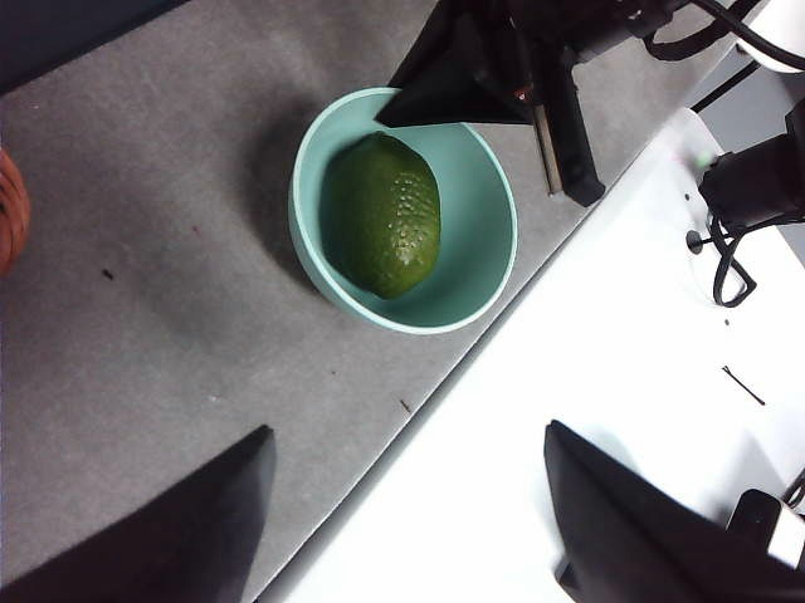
Question: What is the remaining forward travel for the fingers to reach the bowl at [471, 273], in m? Just the number.
Answer: 0.183

Question: The bowl at [471, 273] sits on which side of the fingers, left or right?
Answer: right

